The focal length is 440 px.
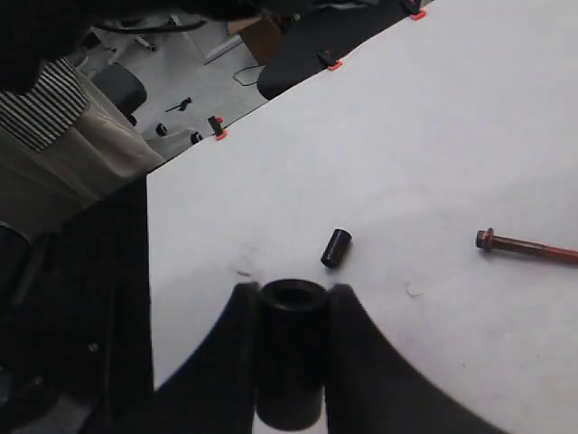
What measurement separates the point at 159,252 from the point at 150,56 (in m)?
3.179

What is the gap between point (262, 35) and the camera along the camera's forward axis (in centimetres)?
221.0

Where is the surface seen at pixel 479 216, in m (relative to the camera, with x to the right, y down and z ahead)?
(0.155, 0.015, 0.369)

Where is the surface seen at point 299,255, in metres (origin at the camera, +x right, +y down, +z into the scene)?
(0.007, 0.056, 0.433)

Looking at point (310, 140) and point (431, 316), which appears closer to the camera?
point (431, 316)

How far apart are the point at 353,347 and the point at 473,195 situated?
1.096ft

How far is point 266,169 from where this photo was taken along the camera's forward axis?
1.824 ft

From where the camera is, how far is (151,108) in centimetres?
268.4

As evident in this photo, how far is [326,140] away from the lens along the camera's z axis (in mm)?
537

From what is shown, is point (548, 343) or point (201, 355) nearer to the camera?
point (201, 355)

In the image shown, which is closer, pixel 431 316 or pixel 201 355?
pixel 201 355

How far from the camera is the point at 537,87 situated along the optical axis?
434 millimetres

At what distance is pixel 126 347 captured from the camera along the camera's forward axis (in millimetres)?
464

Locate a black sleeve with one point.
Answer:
(291, 353)

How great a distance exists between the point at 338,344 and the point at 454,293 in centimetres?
27.2

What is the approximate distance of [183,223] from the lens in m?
0.562

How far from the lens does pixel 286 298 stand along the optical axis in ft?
0.369

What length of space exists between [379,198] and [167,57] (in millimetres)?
3075
